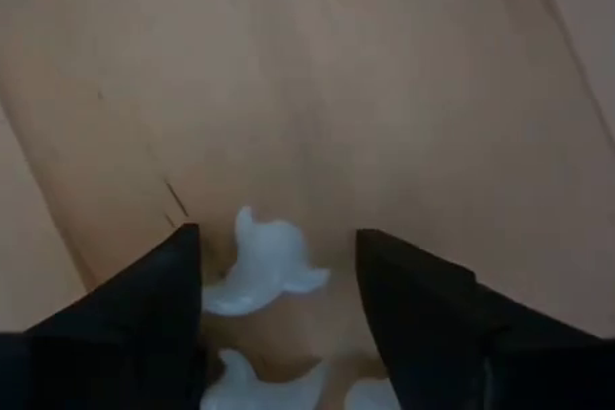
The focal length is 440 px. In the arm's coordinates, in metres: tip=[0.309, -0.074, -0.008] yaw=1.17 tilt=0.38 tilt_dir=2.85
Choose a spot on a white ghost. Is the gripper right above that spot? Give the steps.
White ghost: pixel (269, 271)
Where the gripper would land: (291, 248)
Gap right in the picture ~ -0.005 m
Gap up in the picture ~ -0.005 m
Picture right, in the arm's axes = (cos(yaw), sin(yaw)) = (cos(1.17), sin(1.17)) = (0.390, 0.921)
Picture up, in the arm's axes = (-sin(yaw), cos(yaw)) = (-0.921, 0.390)
Move = gap right * picture right + gap up * picture up = -0.005 * (0.390, 0.921) + (-0.005) * (-0.921, 0.390) = (0.003, -0.007) m
Target = tip + move = (0.309, -0.074) + (0.003, -0.007) = (0.312, -0.081) m
Length of the move = sqrt(0.003**2 + (-0.007)**2) = 0.008 m
Lined up (within 0.02 m)? 0.008 < 0.02, so yes
